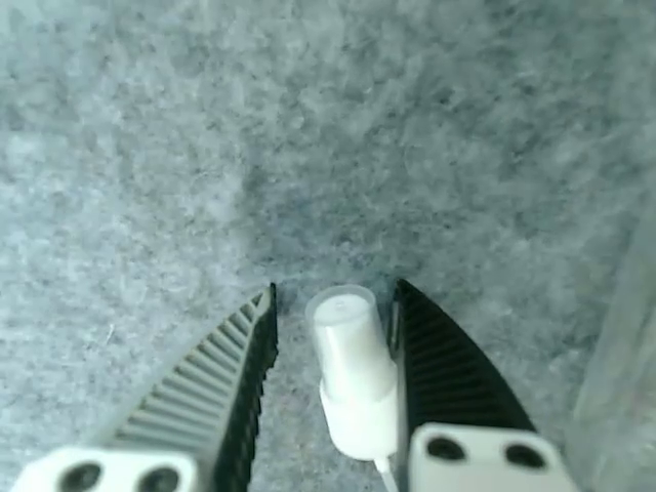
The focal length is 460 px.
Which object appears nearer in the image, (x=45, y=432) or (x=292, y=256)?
(x=292, y=256)

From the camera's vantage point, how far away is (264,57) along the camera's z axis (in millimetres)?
94

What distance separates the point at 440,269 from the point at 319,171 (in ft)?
0.136

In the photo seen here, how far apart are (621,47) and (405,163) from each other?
0.157 ft

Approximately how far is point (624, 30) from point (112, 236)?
0.122 m

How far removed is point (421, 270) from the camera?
0.398 ft

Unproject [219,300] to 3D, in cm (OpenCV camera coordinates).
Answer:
(-2.9, 1.4, 12.6)

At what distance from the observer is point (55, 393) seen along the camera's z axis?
14.3cm

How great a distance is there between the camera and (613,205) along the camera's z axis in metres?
0.111

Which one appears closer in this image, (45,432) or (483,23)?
(483,23)

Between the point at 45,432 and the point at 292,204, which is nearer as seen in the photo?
the point at 292,204

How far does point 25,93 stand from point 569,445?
18.9cm

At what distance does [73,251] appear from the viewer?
119 mm

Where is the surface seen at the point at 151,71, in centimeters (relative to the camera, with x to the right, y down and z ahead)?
(-3.6, -3.7, 9.6)

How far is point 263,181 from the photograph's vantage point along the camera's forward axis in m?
0.109

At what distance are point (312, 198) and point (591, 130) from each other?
0.209 feet

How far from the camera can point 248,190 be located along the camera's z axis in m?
0.110

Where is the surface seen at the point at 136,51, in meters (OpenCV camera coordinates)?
(-0.038, -0.040, 0.094)

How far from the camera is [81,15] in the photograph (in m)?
0.091

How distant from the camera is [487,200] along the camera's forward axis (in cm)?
11.1

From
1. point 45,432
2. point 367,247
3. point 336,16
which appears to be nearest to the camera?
point 336,16

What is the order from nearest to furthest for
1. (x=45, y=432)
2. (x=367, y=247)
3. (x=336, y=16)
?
1. (x=336, y=16)
2. (x=367, y=247)
3. (x=45, y=432)

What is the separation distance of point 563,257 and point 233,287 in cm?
8.6
